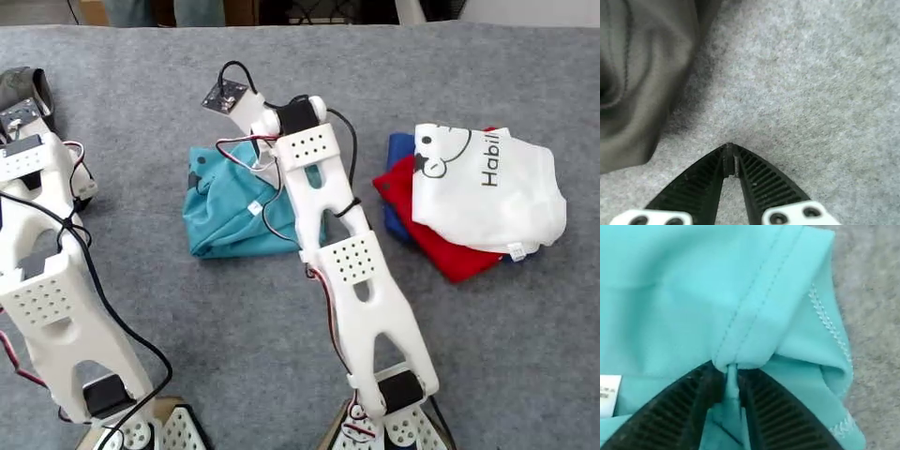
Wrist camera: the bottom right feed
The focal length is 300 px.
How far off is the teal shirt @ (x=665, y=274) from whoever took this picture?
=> The depth is 12.7 cm.
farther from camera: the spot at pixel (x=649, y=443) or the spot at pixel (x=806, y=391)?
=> The spot at pixel (x=806, y=391) sits farther back.
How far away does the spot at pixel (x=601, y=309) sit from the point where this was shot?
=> It's roughly 12.8 cm from the lens.
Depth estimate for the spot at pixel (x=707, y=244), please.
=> It's roughly 12.3 cm from the lens.
